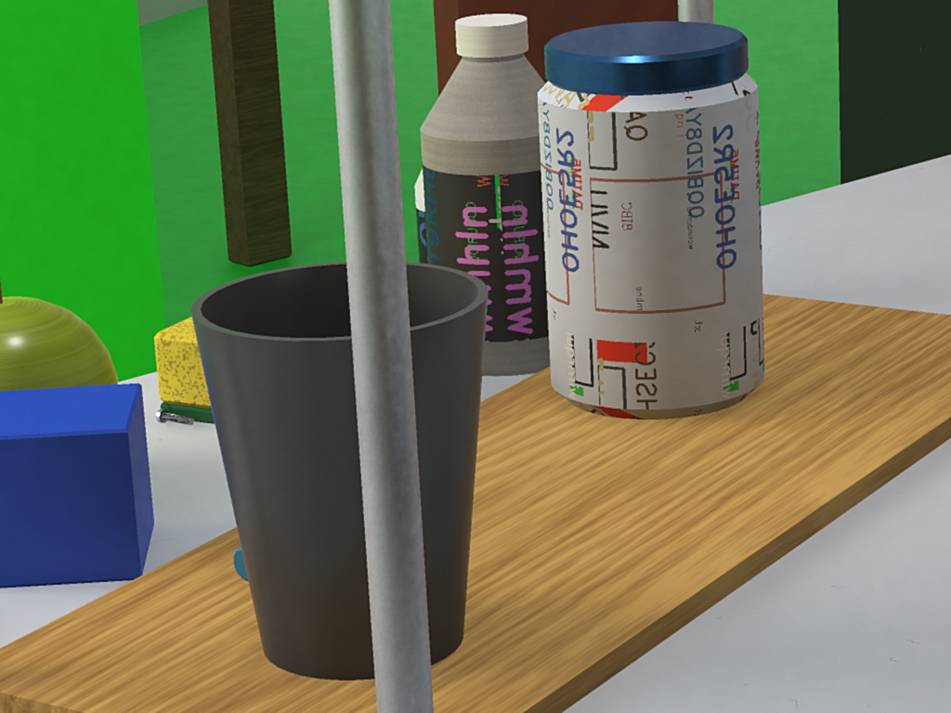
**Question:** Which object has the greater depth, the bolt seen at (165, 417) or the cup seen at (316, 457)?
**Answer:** bolt

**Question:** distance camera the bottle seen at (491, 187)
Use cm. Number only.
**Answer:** 114.8

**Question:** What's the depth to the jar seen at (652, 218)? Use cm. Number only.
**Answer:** 104.7

